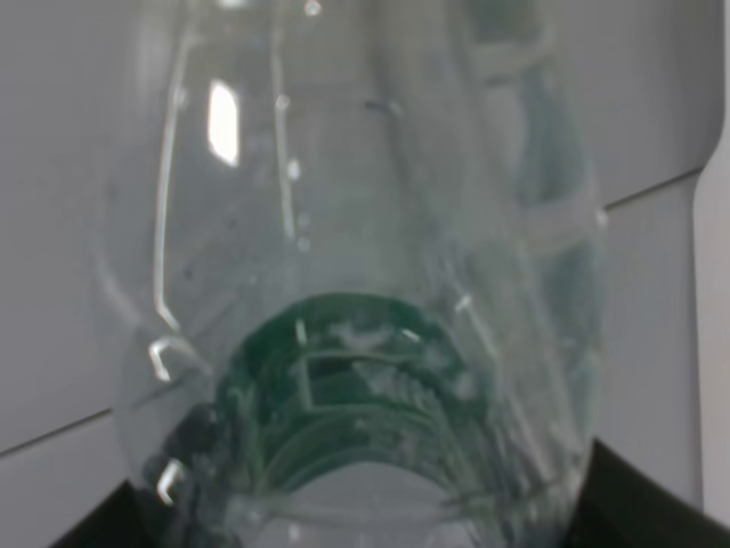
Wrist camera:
- farther target (point (678, 284), point (1, 356)): point (678, 284)
- point (678, 284)–point (632, 418) distance: 0.080 m
- estimated depth of point (632, 418): 0.373 m
